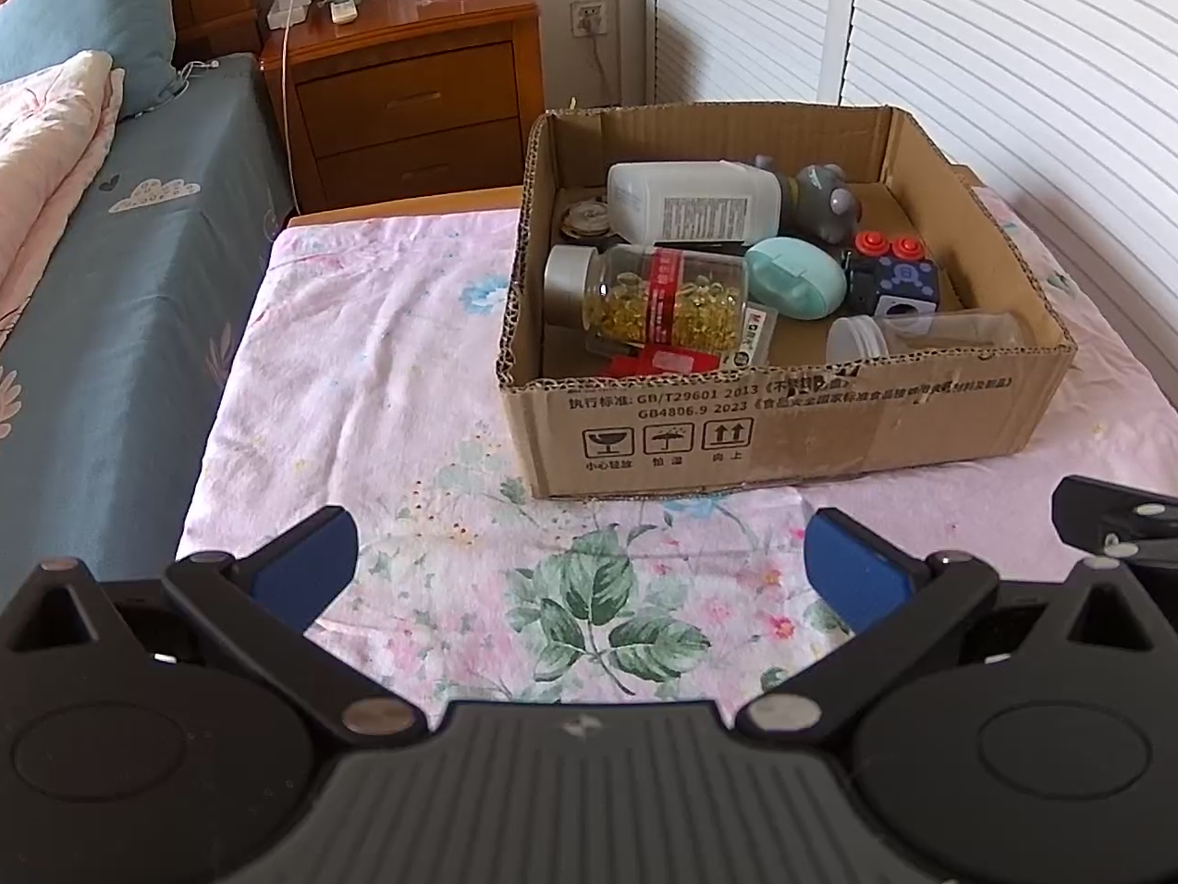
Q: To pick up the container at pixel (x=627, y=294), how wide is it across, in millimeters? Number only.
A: 44
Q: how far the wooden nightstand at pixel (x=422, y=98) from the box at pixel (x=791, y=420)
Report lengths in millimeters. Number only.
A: 1026
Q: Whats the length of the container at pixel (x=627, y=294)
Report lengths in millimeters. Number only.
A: 92
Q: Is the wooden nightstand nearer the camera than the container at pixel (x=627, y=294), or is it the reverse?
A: container
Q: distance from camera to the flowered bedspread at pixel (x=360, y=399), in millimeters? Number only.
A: 358
